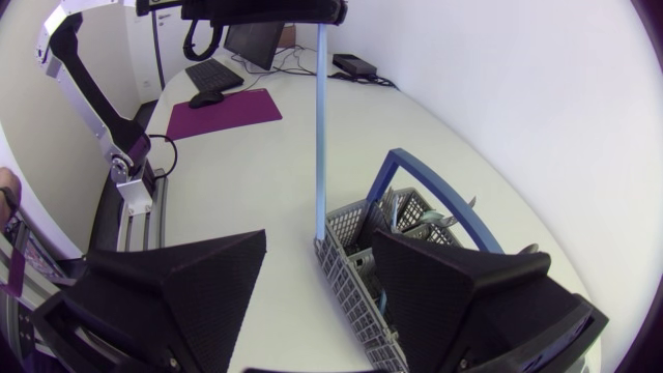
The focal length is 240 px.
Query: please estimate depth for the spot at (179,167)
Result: 48.0 cm
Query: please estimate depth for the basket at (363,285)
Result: 21.8 cm
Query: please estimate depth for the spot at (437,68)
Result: 73.9 cm
